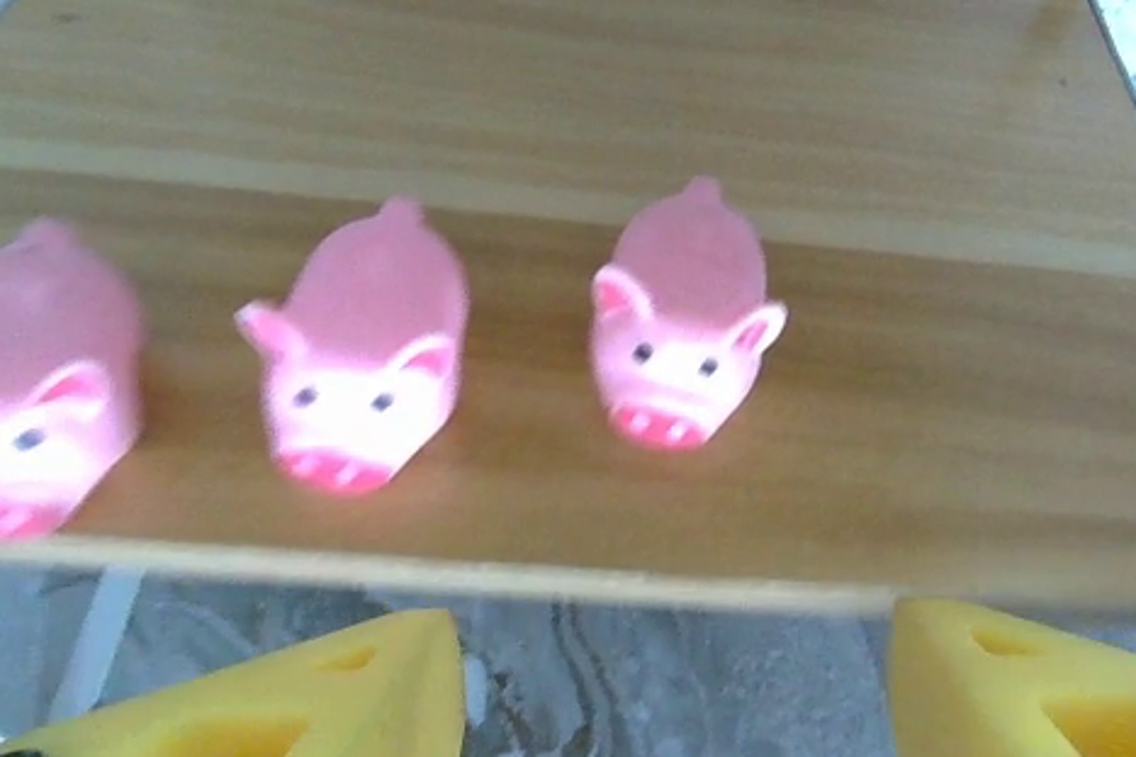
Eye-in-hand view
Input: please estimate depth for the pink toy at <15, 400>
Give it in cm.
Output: Depth: 13.7 centimetres.
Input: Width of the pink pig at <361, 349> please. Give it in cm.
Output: I'd estimate 4.2 centimetres.
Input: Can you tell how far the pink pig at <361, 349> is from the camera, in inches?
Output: Its depth is about 5.9 inches.
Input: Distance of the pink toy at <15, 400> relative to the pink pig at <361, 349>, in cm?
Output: Best guess: 4.9 centimetres.
